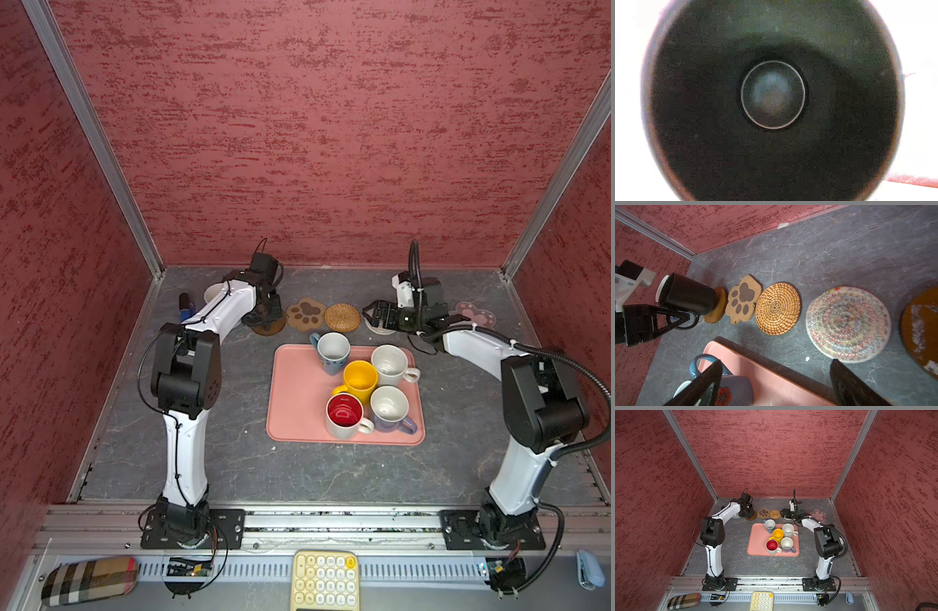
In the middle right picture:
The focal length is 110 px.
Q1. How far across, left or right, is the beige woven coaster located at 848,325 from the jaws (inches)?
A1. 4.3 inches right

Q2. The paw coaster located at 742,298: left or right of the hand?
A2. left

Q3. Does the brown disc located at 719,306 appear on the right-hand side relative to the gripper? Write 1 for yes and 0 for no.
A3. 0

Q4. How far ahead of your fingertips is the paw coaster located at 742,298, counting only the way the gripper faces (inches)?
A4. 8.2 inches

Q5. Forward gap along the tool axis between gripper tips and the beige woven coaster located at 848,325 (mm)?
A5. 69 millimetres

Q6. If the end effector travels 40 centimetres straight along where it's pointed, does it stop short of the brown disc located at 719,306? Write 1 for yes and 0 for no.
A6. 0

